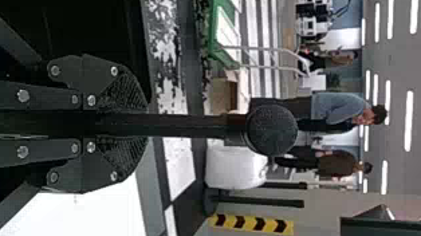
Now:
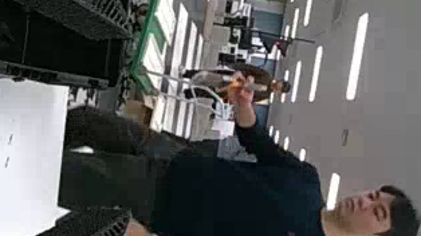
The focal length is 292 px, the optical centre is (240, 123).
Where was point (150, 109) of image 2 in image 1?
[235, 82]
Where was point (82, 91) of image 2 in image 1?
[167, 82]
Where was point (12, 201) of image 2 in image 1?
[94, 231]
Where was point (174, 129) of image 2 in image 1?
[264, 95]
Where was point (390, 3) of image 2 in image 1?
out of view
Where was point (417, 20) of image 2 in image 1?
out of view
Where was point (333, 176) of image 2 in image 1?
out of view
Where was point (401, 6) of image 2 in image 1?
out of view
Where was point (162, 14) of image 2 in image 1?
out of view
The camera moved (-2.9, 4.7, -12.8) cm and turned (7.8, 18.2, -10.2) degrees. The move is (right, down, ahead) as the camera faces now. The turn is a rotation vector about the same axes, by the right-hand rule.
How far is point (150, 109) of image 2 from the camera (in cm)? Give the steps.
Same point in image 1: (235, 82)
Lens distortion: small
Without the rotation = (235, 82) rotated by (-7.8, -18.2, 10.2) degrees = (144, 112)
Parallax in x = 144 − 150 = -6 px, too small to triangulate
Estimated depth ≈ 297.7 cm
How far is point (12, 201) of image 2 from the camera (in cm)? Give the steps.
Same point in image 1: (94, 231)
Lens distortion: small
Without the rotation = (94, 231) rotated by (-7.8, -18.2, 10.2) degrees = (-97, 270)
Parallax in x = -97 − 12 = -109 px
Pixels from centre = -97 − 240 = -337 px
Depth = (focal length × move right − pixels from centre × move ahead) / parallax = (292 × (-2.9) − (-337) × (-12.8)) / (-109) = (-846.8 − 4313.6) / (-109) = -5160.4 / (-109) = 47.3 cm
